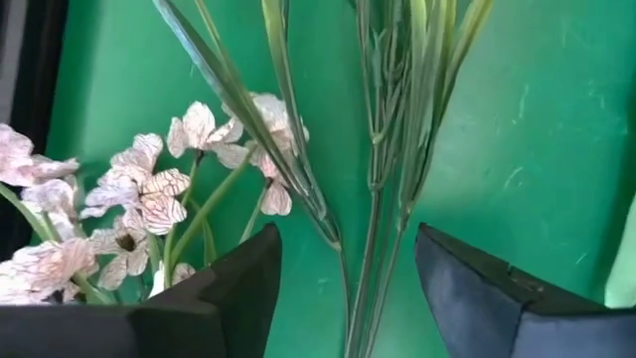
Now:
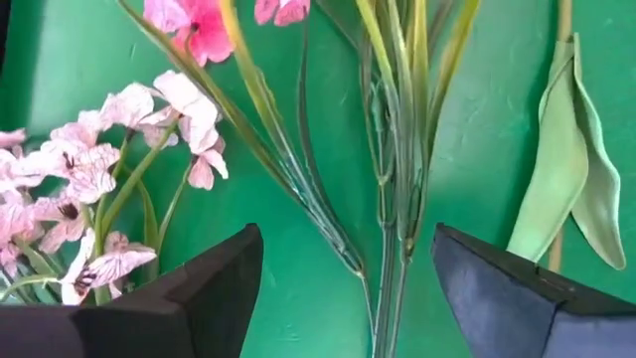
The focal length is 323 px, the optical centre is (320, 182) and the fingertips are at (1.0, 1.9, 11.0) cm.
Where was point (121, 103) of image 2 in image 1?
[186, 125]
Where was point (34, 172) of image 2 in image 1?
[100, 202]
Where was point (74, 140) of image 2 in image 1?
[134, 166]
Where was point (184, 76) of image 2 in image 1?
[268, 96]
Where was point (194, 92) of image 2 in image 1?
[269, 111]
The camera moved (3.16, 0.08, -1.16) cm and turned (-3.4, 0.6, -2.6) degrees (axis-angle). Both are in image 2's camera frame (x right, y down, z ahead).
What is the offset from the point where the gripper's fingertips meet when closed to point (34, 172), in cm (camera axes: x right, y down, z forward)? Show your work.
Match in image 1: (100, 202)
Lens distortion: small
With the camera's turn undone = (100, 202) rotated by (3.4, -0.6, 2.6) degrees = (95, 173)
Parallax in x = 95 - 34 = 61 px
Pixels from centre = 95 - 320 = -225 px
Depth = (focal length * move right - pixels from centre * move ahead) / parallax = (323 * 3.16 - (-225) * (-1.16)) / 61 = (1020.68 - 261) / 61 = 759.68 / 61 = 12.5 cm
Right of the camera ~ -11.3 cm
Down from the camera ~ -0.4 cm
Offset = (right, down, depth) - fingertips = (-11.3, -0.4, 12.5) - (1.0, 1.9, 11.0) = (-12.3, -2.3, 1.5) cm
Is that point where the fingertips would close? no
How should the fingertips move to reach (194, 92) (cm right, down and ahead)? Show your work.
Match in image 1: (269, 111)
Lens distortion: small
With the camera's turn undone = (269, 111) rotated by (3.4, -0.6, 2.6) degrees = (268, 88)
Parallax in x = 268 - 194 = 74 px
Pixels from centre = 268 - 320 = -52 px
Depth = (focal length * move right - pixels from centre * move ahead) / parallax = (323 * 3.16 - (-52) * (-1.16)) / 74 = (1020.68 - 60.32) / 74 = 960.36 / 74 = 13.0 cm
Right of the camera = (x - centre x) * depth / focal length = (194 - 320) * 13.0 / 323 = -5.1 cm
Down from the camera = (y - centre y) * depth / focal length = (92 - 182) * 13.0 / 323 = -3.6 cm
Offset = (right, down, depth) - fingertips = (-5.1, -3.6, 13.0) - (1.0, 1.9, 11.0) = (-6.1, -5.5, 2.0) cm
Is that point where the fingertips would close? no
